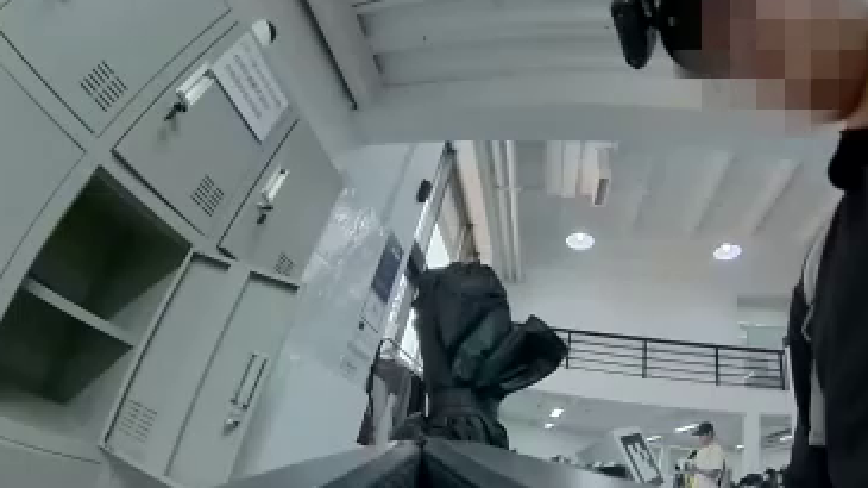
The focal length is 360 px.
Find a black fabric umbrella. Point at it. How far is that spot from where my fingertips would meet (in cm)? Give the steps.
Where the fingertips would meet: pixel (446, 444), depth ~ 11.0 cm
Black fabric umbrella: pixel (483, 358), depth ~ 27.8 cm
Forward = object depth - fingertip depth = 27.8 - 11.0 = 16.8 cm
Right of the fingertips ~ 4.1 cm
Down from the fingertips ~ 0.9 cm
Total distance = sqrt(forward**2 + right**2 + down**2) = sqrt(16.8**2 + 4.1**2 + 0.9**2) = 17.3 cm
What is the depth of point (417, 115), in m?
1.804
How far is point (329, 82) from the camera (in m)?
1.694
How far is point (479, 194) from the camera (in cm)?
491.4
